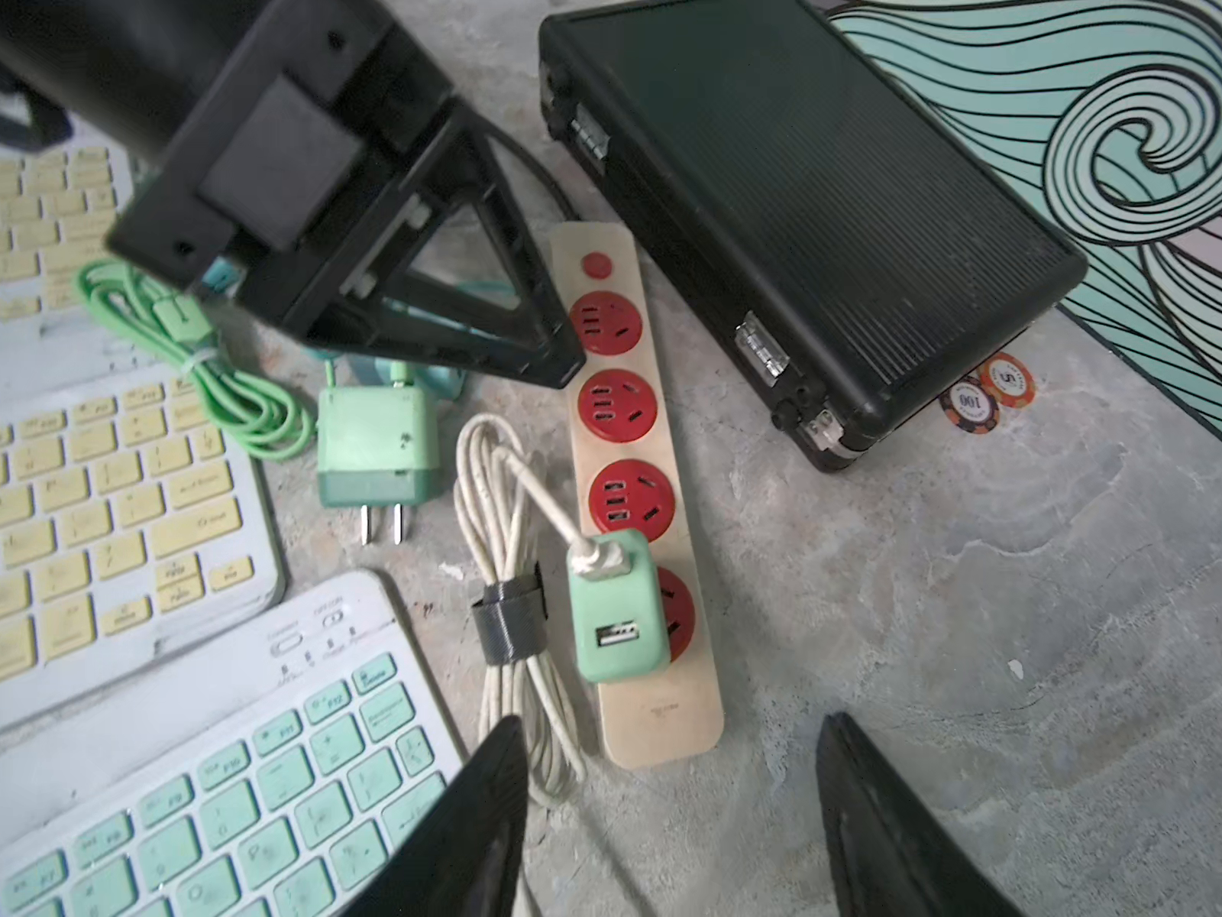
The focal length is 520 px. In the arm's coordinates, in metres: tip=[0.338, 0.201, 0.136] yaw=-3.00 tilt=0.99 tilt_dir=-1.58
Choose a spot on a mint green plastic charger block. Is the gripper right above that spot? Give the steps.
Mint green plastic charger block: pixel (617, 611)
Going straight down, the gripper lands at: (589, 753)
Offset right in the image ≈ -0.003 m
Offset up in the image ≈ 0.034 m
Image right, in the arm's axes = (cos(yaw), sin(yaw)) = (cos(-3.00), sin(-3.00)) = (-0.990, -0.141)
Image up, in the arm's axes = (-sin(yaw), cos(yaw)) = (0.141, -0.990)
Move = offset right × image right + offset up × image up = -0.003 × (-0.990, -0.141) + 0.034 × (0.141, -0.990) = (0.008, -0.033) m
New position = tip + move = (0.338, 0.201) + (0.008, -0.033) = (0.346, 0.168) m
Distance to move = √(0.008² + (-0.033)²) = 0.034 m
Lined up (within 0.02 m)? 0.034 ≥ 0.02, so no
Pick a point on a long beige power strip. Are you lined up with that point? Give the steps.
Long beige power strip: pixel (661, 714)
Going straight down, the gripper lands at: (589, 753)
Offset right in the image ≈ 0.023 m
Offset up in the image ≈ 0.012 m
Image right, in the arm's axes = (cos(yaw), sin(yaw)) = (cos(-3.00), sin(-3.00)) = (-0.990, -0.141)
Image up, in the arm's axes = (-sin(yaw), cos(yaw)) = (0.141, -0.990)
Move = offset right × image right + offset up × image up = 0.023 × (-0.990, -0.141) + 0.012 × (0.141, -0.990) = (-0.021, -0.015) m
New position = tip + move = (0.338, 0.201) + (-0.021, -0.015) = (0.317, 0.186) m
Distance to move = √((-0.021)² + (-0.015)²) = 0.026 m
Lined up (within 0.02 m)? 0.026 ≥ 0.02, so no
